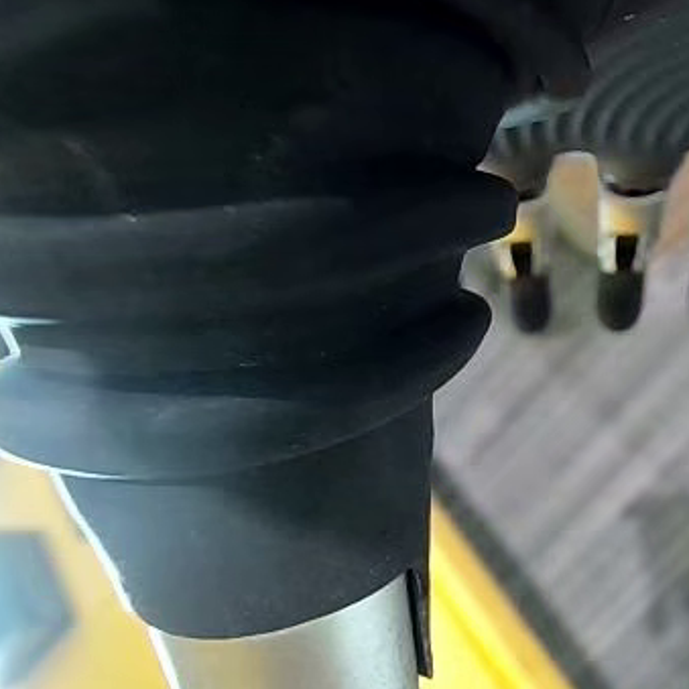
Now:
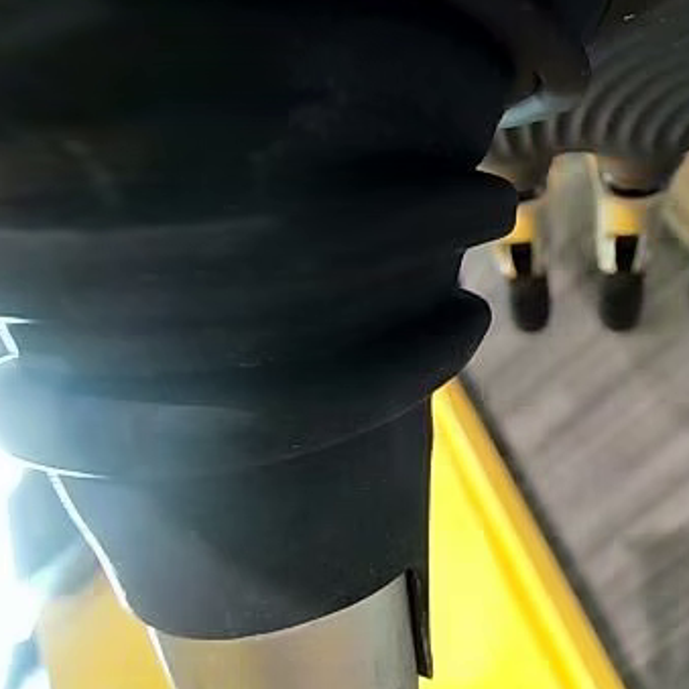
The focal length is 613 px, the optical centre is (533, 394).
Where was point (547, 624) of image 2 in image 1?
[491, 648]
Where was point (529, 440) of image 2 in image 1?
[462, 460]
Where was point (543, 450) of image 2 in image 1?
[477, 467]
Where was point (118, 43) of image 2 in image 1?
on the gripper
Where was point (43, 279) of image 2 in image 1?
on the gripper
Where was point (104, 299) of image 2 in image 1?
on the gripper
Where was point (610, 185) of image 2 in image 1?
on the gripper
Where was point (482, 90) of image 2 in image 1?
on the gripper
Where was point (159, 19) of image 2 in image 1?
on the gripper
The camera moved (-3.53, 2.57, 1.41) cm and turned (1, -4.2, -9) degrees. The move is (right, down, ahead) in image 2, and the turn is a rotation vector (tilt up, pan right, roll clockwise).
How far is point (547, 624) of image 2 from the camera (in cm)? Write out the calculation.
Match in image 1: (491, 648)
Lens distortion: small
Corrected for the turn = (491, 648) rotated by (-1, 4.2, 9) degrees = (496, 653)
Parallax in x = 496 - 547 = -51 px
Pixels from centre = 496 - 533 = -37 px
Depth = (focal length * move right - pixels from centre * move ahead) / parallax = (613 * (-3.53) - (-37) * 1.41) / (-51) = (-2163.89 - (-52.17)) / (-51) = -2111.72 / (-51) = 41.4 cm
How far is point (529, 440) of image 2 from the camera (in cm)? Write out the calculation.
Match in image 1: (462, 460)
Lens distortion: small
Corrected for the turn = (462, 460) rotated by (-1, 4.2, 9) degrees = (497, 462)
Parallax in x = 497 - 529 = -32 px
Pixels from centre = 497 - 533 = -36 px
Depth = (focal length * move right - pixels from centre * move ahead) / parallax = (613 * (-3.53) - (-36) * 1.41) / (-32) = (-2163.89 - (-50.76)) / (-32) = -2113.13 / (-32) = 66.0 cm
